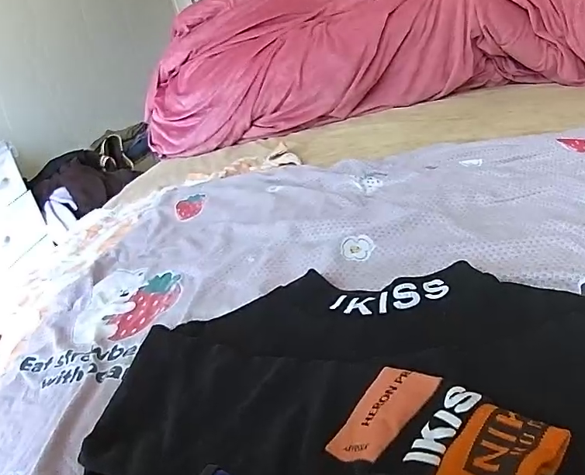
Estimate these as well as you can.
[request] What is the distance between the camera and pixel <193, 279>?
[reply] 21.0 in
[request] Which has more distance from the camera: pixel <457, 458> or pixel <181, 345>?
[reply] pixel <181, 345>
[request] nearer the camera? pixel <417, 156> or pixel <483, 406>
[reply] pixel <483, 406>
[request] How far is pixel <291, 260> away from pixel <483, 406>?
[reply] 11.2 in
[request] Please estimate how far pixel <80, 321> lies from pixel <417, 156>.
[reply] 19.8 in
